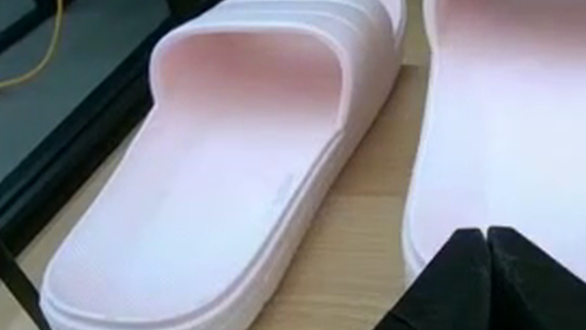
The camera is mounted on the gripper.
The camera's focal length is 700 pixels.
Query: Estimate how far from the lens the spot at (91,147) is. Answer in a sentence.
Result: In this image, the depth of the spot at (91,147) is roughly 467 mm.
Query: What distance separates the spot at (291,244) from the camera? Answer in a sentence.
Result: From the viewpoint of this photo, the spot at (291,244) is 283 mm away.
Query: depth from camera for the spot at (138,184)
Answer in a sentence.
Result: In camera coordinates, the spot at (138,184) has a depth of 303 mm.
Query: Guess how far the spot at (283,227) is from the lens. Answer in a sentence.
Result: The range from the camera to the spot at (283,227) is 276 mm.
